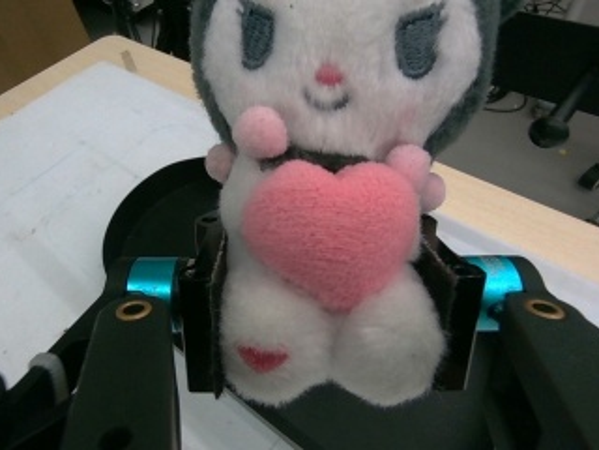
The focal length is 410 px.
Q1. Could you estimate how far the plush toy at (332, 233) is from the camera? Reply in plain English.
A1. Around 0.067 m.

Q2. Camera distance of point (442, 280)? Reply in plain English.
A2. 0.081 m or so.

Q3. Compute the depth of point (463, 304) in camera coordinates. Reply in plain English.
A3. Depth: 0.081 m.

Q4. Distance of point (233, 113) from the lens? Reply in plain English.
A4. About 0.078 m.

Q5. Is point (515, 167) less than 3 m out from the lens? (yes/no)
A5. yes

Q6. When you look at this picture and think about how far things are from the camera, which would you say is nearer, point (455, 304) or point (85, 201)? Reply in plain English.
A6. Point (455, 304).

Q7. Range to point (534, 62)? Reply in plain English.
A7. I'd estimate 0.136 m.

